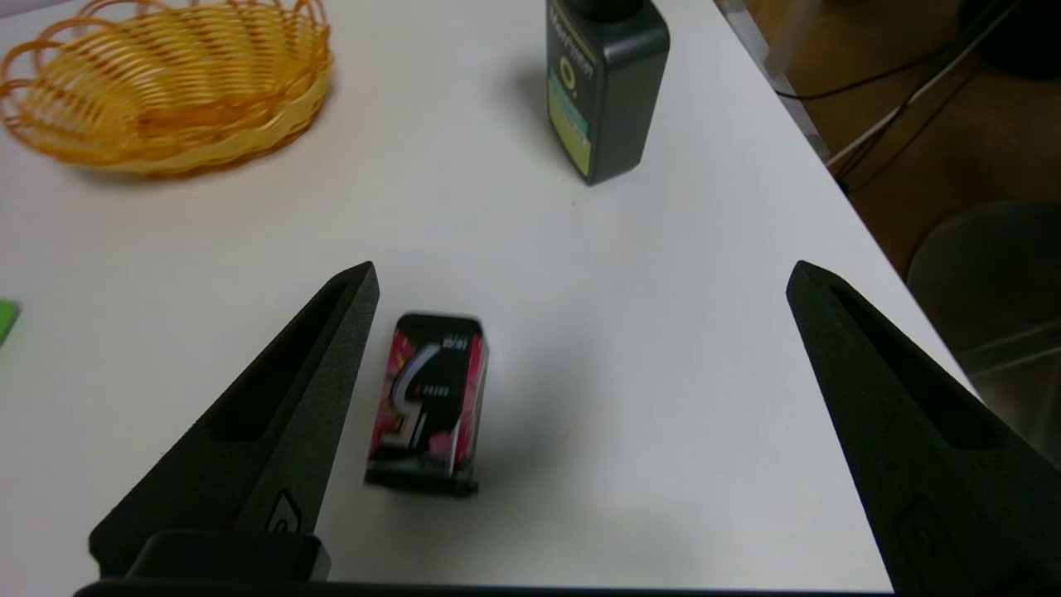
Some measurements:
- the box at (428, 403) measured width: 4.2 cm
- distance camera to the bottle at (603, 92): 23.7 cm
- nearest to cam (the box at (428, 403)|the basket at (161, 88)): the box
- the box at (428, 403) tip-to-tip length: 7.5 cm
